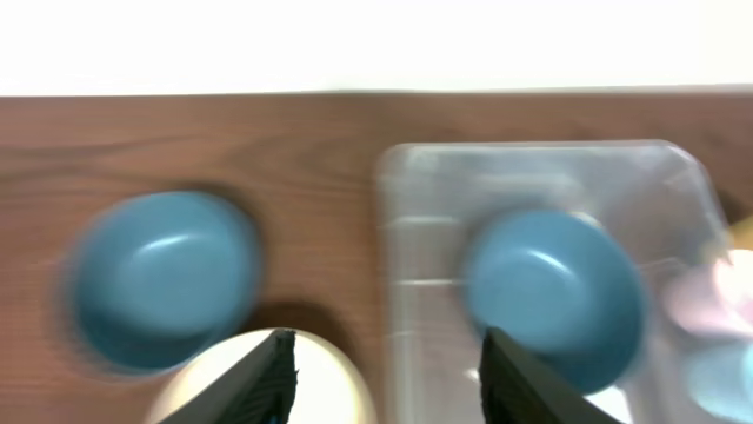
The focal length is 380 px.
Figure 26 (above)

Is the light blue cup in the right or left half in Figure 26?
Right.
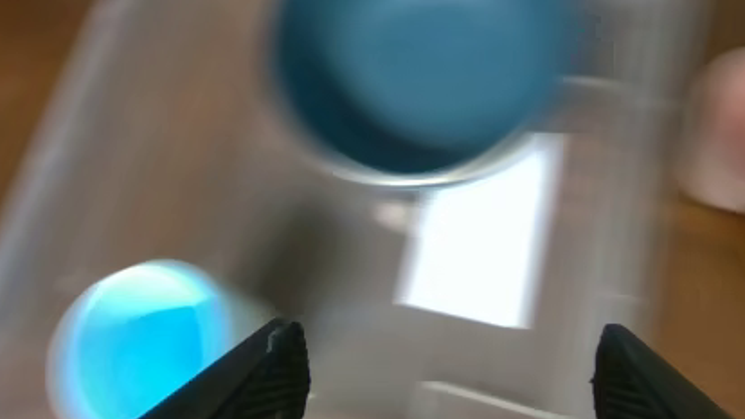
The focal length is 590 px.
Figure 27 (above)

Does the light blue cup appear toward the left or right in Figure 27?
Left.
